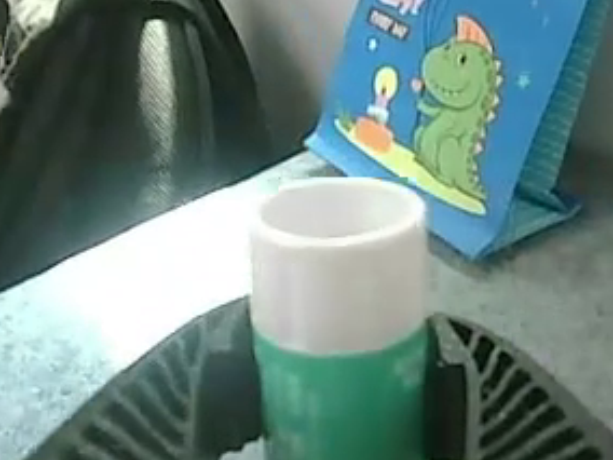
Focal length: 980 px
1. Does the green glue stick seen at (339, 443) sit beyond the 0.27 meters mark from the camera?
Nope
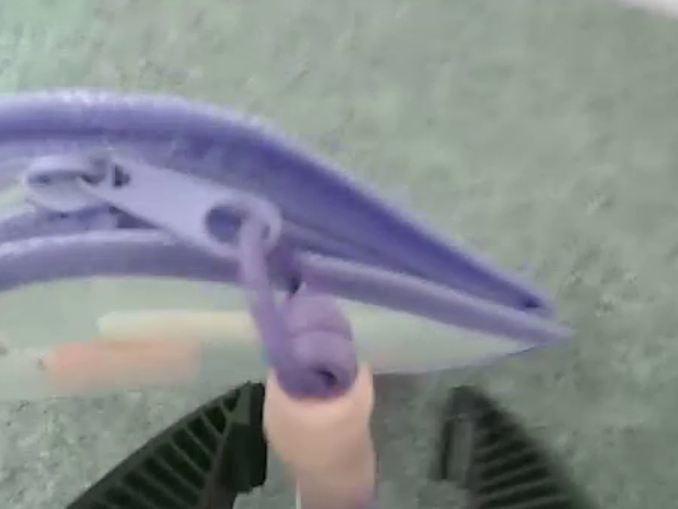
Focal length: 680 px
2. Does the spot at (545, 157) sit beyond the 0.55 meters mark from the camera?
Nope
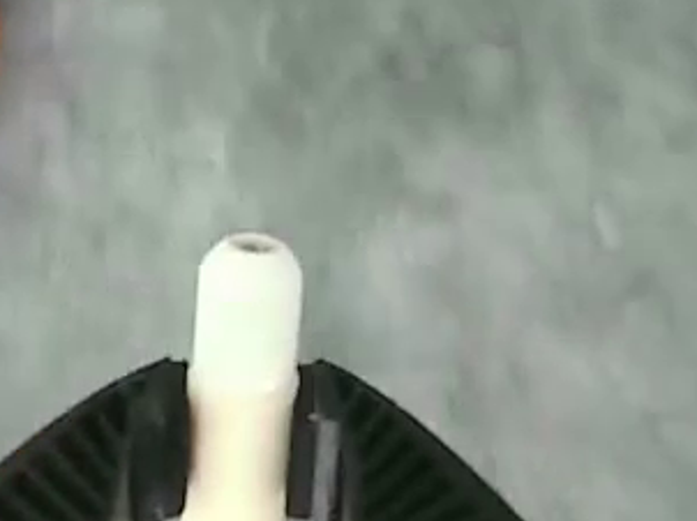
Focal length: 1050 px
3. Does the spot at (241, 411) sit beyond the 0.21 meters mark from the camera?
Nope
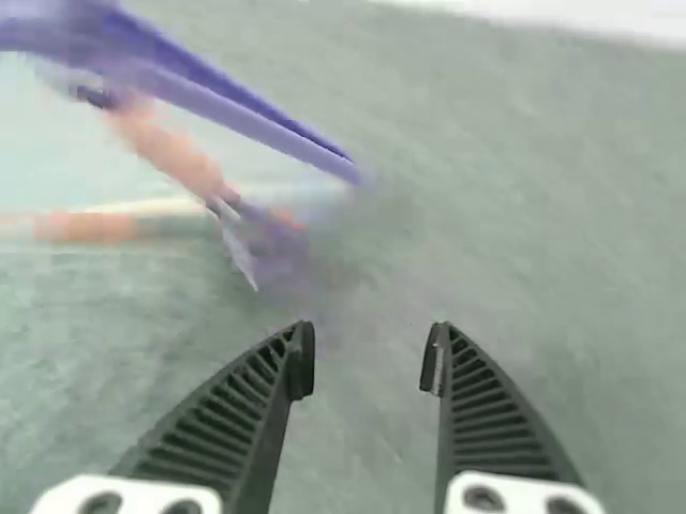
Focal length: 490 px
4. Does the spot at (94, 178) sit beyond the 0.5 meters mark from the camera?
Nope
